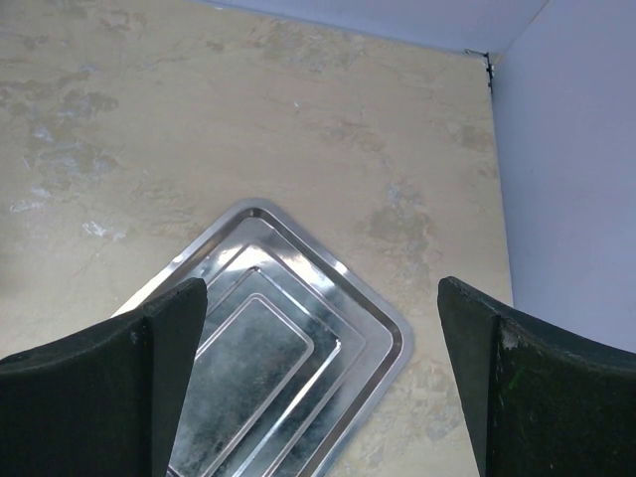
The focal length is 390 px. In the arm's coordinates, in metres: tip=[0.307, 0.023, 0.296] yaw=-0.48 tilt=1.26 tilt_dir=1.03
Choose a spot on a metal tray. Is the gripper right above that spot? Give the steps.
Metal tray: pixel (303, 348)
Where the gripper would land: (277, 353)
Gap right in the image ≈ 0.027 m
Gap up in the image ≈ 0.006 m
Image right, in the arm's axes = (cos(yaw), sin(yaw)) = (cos(-0.48), sin(-0.48)) = (0.887, -0.462)
Image up, in the arm's axes = (-sin(yaw), cos(yaw)) = (0.462, 0.887)
Move = gap right × image right + gap up × image up = 0.027 × (0.887, -0.462) + 0.006 × (0.462, 0.887) = (0.027, -0.007) m
Target = tip + move = (0.307, 0.023) + (0.027, -0.007) = (0.334, 0.016) m
Distance to move = √(0.027² + (-0.007)²) = 0.028 m
Lined up (within 0.02 m)? 0.028 ≥ 0.02, so no
